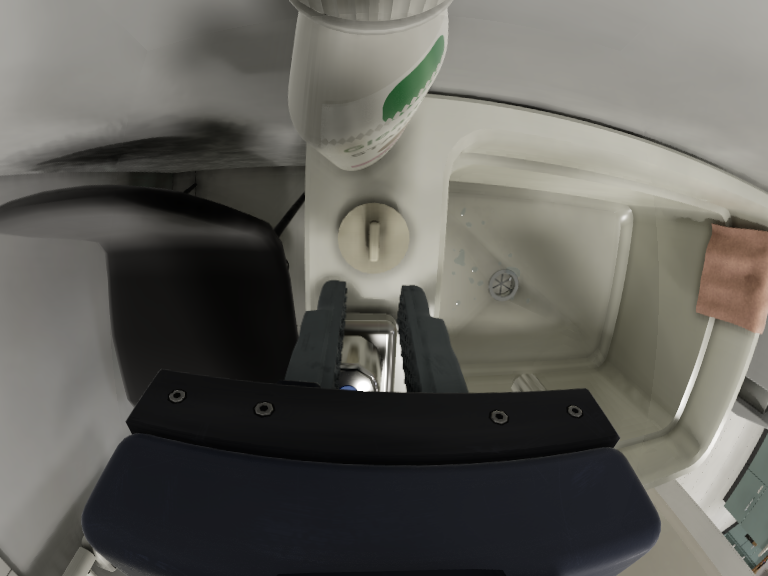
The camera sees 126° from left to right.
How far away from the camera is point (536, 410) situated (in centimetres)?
7.3

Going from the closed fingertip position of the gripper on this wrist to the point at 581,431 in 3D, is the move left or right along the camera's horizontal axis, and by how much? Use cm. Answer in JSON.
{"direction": "right", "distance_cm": 5.0}

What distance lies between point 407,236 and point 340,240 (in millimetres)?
43

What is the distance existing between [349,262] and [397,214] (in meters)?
0.044

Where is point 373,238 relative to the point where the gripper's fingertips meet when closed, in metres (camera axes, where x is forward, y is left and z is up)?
(0.042, 0.001, 0.036)

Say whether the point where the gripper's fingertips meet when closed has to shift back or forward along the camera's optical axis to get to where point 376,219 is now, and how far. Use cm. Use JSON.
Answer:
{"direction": "forward", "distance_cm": 5.5}

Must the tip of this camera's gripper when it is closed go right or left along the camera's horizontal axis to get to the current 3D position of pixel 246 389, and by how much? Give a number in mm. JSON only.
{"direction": "left", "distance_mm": 25}

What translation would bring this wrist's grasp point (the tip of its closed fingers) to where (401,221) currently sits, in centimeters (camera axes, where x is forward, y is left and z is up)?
(5.6, -1.6, 4.9)

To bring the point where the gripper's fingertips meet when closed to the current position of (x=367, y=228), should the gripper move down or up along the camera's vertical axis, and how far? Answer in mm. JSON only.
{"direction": "up", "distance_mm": 44}

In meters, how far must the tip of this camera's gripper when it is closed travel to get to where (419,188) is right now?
0.103

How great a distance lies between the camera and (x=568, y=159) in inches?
10.46

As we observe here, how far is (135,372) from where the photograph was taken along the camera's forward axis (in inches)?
25.86

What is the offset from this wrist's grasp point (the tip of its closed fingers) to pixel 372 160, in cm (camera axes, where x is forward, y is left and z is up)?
(2.3, 0.1, 7.7)

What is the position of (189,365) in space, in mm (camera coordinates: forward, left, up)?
(665, 421, -168)

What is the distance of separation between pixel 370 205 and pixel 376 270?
4.2cm

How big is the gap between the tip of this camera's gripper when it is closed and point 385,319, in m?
0.073

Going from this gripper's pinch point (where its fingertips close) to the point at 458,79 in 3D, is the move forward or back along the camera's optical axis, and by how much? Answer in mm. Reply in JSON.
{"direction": "forward", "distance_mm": 27}

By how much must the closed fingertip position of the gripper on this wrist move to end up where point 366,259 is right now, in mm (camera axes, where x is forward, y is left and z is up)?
(62, 6, 25)

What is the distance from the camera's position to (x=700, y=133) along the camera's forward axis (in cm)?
17.1

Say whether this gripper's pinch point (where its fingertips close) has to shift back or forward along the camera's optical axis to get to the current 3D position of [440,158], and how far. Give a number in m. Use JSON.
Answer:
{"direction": "forward", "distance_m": 0.061}
